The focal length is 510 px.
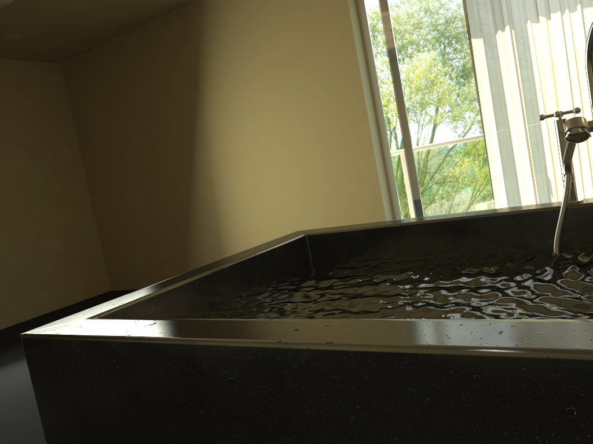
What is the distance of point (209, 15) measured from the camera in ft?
15.1

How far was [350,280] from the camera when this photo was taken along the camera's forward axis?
57.6 inches

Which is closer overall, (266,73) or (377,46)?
(377,46)

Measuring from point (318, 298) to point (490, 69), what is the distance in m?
2.70

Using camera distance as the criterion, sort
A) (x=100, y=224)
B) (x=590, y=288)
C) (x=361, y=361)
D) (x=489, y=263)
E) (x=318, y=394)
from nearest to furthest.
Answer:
(x=361, y=361) → (x=318, y=394) → (x=590, y=288) → (x=489, y=263) → (x=100, y=224)

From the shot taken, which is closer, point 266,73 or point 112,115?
point 266,73

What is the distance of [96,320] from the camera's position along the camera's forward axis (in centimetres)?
103

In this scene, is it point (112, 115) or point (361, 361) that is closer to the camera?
point (361, 361)

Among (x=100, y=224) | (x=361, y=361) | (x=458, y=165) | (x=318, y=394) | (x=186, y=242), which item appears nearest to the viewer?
(x=361, y=361)

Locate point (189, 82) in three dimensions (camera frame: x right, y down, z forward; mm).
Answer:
(-1009, -1247, 4851)

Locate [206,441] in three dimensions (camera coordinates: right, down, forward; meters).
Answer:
(-0.14, 0.35, 0.80)

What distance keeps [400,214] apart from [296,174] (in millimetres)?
944

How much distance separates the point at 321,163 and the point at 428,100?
0.98 metres

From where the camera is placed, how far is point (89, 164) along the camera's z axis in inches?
230

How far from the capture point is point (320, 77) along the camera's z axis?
4.12 meters

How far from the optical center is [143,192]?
5.45 m

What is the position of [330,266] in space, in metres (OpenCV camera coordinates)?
(0.11, 0.18, 1.72)

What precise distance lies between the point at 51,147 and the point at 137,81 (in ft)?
4.22

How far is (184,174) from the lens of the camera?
5.09m

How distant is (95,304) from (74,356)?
4760 mm

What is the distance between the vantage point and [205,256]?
513 cm

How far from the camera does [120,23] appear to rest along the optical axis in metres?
4.89

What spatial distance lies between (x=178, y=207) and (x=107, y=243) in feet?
4.18
